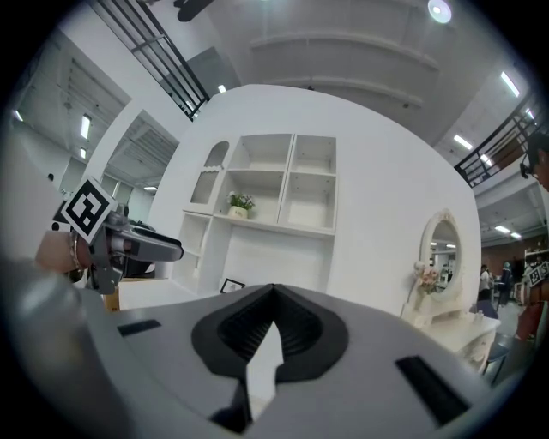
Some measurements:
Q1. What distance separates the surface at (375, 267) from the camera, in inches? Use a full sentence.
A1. The estimated depth of the surface at (375, 267) from the camera is 27.3 inches.

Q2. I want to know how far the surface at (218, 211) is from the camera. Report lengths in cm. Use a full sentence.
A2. The surface at (218, 211) has a depth from the camera of 77.1 centimeters.

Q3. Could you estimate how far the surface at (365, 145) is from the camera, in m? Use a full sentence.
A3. Measured from the camera, the surface at (365, 145) is 0.908 meters away.

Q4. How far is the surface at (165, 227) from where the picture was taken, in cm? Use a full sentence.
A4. The surface at (165, 227) has a depth from the camera of 114.6 centimeters.

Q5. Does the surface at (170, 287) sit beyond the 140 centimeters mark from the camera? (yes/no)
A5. No.

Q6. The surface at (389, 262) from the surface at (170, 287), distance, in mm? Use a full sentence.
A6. A straight line from the surface at (389, 262) to the surface at (170, 287) would be 1415 millimeters long.

